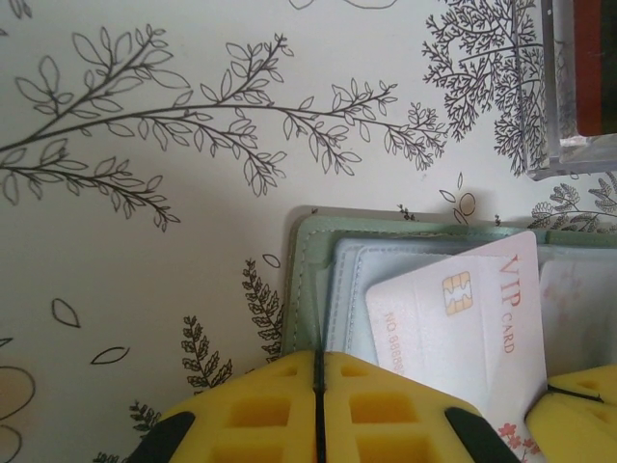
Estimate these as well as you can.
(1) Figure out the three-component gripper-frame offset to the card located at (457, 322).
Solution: Right: 3.9 cm, then up: 0.3 cm, then forward: 1.4 cm.
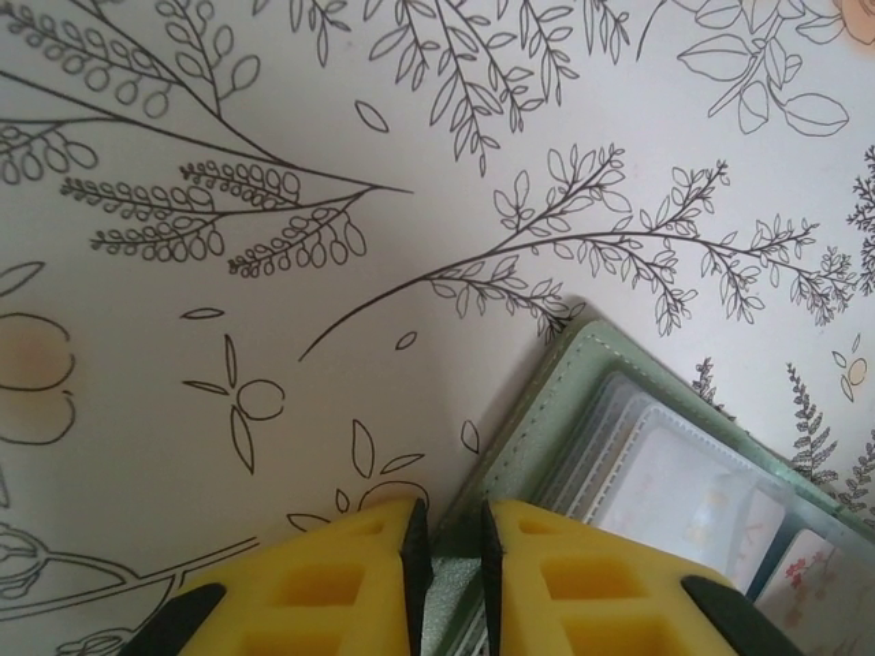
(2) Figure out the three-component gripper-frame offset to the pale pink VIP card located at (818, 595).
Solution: Right: 9.2 cm, then down: 4.5 cm, then forward: 2.0 cm.
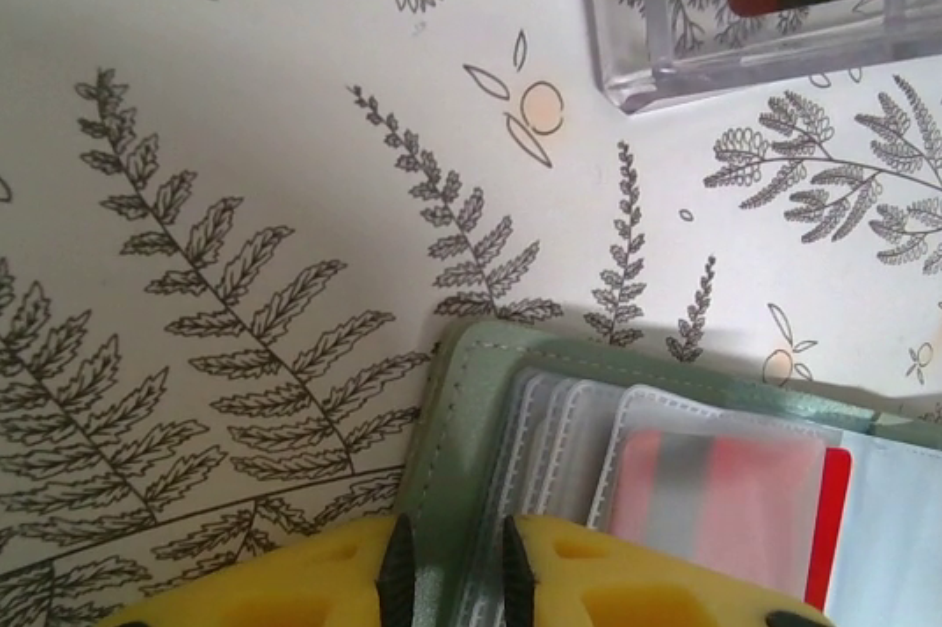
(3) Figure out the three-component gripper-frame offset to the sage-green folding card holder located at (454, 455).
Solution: Left: 0.0 cm, then up: 0.9 cm, then forward: 0.8 cm.
